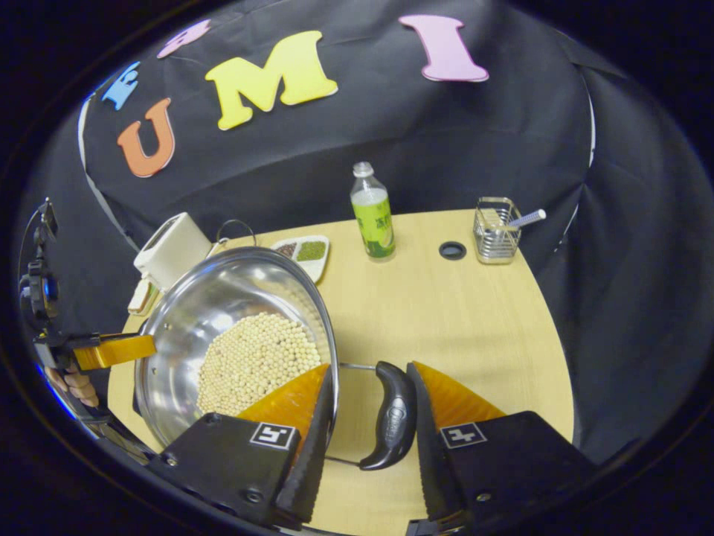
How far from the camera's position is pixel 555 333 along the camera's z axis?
0.280m

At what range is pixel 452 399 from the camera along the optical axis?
9.0 cm

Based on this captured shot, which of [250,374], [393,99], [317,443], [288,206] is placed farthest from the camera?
[288,206]

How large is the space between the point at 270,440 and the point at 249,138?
2.469 ft

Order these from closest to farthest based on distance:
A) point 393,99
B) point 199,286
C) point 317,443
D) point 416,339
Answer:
point 317,443 → point 199,286 → point 416,339 → point 393,99

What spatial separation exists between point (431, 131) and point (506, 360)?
2.019ft

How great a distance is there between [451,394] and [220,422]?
0.104m

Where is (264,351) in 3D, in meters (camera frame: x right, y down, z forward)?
(-0.095, 0.094, 0.218)

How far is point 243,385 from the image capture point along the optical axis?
19.2 centimetres

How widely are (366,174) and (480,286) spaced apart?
0.961 feet

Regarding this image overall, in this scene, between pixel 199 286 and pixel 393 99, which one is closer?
pixel 199 286

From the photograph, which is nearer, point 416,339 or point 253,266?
point 253,266

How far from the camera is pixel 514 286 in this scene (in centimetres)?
36.9

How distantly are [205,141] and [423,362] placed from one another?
33.80 inches

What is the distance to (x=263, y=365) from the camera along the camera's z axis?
0.673 ft

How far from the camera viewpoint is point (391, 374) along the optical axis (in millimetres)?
121

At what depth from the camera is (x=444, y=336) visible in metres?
0.339

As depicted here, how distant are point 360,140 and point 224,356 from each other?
2.037ft

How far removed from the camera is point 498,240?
1.217 feet

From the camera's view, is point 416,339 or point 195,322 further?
point 416,339

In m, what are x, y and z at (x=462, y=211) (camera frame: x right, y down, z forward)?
(0.272, -0.169, 0.567)

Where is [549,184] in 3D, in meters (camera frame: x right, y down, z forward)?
(0.616, -0.315, 0.546)

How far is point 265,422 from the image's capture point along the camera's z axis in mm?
74
